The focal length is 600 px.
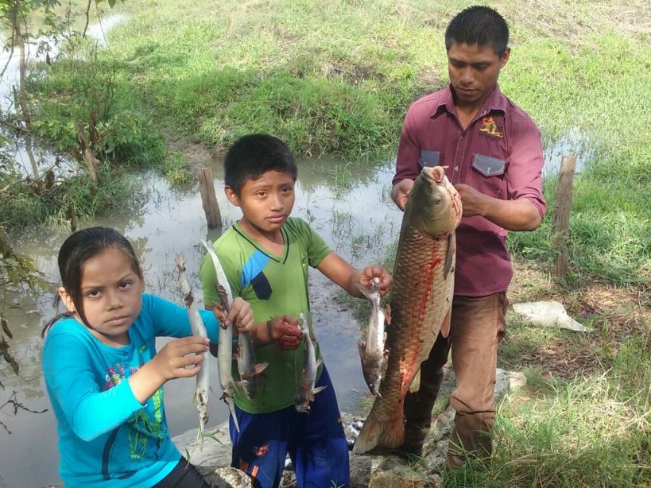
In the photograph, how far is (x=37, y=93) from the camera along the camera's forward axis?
11254 millimetres

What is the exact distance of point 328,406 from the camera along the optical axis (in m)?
2.85

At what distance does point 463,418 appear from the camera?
9.74 ft

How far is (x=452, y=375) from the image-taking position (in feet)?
17.1

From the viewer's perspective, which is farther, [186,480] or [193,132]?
[193,132]

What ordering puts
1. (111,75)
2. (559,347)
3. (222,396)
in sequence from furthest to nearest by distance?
(111,75), (559,347), (222,396)

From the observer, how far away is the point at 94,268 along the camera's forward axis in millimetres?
2151

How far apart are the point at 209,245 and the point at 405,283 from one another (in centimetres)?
83

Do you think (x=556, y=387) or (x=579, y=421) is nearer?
(x=579, y=421)

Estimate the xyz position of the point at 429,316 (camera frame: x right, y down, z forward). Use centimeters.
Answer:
(45, 31, 258)

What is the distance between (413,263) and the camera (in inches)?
97.2

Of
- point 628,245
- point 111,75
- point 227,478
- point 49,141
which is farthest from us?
point 111,75

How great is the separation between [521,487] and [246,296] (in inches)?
65.3

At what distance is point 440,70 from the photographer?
12845 millimetres

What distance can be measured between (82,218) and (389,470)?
6.00 meters

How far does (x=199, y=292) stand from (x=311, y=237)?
4029mm

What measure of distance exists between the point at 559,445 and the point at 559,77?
37.8 feet

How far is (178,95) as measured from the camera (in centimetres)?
1148

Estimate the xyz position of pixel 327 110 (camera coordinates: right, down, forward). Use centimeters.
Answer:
(5, -236, 1063)

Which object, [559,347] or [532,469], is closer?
[532,469]

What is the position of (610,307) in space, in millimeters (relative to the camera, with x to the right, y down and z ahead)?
(2782, 624, 5760)

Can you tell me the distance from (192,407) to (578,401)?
304cm

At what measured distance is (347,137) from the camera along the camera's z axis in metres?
10.5
